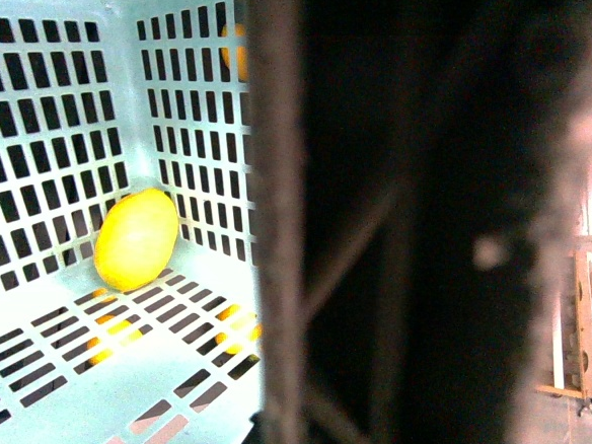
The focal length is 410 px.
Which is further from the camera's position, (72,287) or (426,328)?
(72,287)

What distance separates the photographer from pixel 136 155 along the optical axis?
0.324 metres

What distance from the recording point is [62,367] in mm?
251

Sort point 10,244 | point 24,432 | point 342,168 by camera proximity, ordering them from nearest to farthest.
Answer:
1. point 342,168
2. point 24,432
3. point 10,244

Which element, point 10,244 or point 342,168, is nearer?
point 342,168

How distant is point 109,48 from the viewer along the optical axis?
28.7 centimetres

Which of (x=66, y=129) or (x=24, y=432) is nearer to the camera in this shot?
(x=24, y=432)

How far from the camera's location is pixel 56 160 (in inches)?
11.06

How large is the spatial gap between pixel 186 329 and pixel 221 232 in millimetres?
76

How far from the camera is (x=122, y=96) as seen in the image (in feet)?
0.996

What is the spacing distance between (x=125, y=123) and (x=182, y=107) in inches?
2.15

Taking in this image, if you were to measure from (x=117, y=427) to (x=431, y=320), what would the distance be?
19.9cm

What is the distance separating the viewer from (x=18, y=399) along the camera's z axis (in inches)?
9.16

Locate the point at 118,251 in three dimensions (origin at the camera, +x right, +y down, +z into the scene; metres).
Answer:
(-0.127, 0.021, 0.289)

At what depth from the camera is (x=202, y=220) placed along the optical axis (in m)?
0.317

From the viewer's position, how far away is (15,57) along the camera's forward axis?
24.3 cm

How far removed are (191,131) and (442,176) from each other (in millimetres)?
233

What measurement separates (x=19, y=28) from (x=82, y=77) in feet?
0.147

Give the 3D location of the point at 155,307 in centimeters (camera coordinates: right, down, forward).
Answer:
(-10.3, 6.3, 29.6)

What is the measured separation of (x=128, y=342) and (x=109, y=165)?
0.136 m

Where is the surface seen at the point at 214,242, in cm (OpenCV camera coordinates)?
(-6.4, 1.6, 31.7)

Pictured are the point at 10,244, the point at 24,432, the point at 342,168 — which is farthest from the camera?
the point at 10,244

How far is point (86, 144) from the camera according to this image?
29.4 cm
